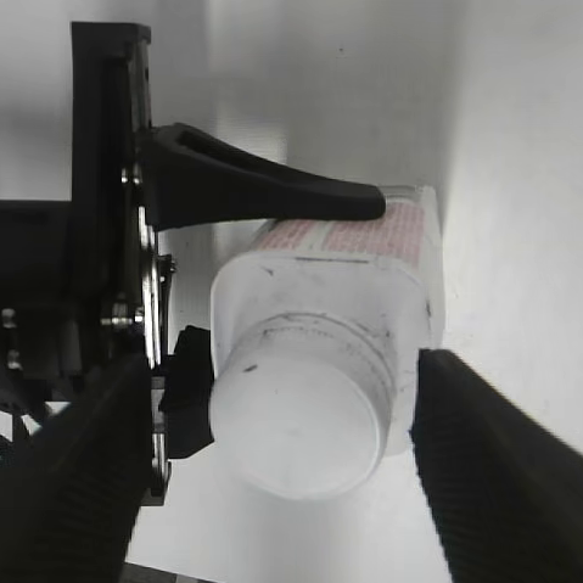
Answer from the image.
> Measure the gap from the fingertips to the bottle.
2.4 cm.
